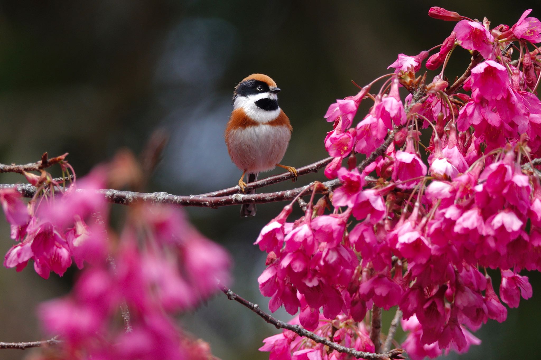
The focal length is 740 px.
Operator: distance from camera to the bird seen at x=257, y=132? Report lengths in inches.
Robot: Around 17.7 in.
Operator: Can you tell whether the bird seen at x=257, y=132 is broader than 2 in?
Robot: No.
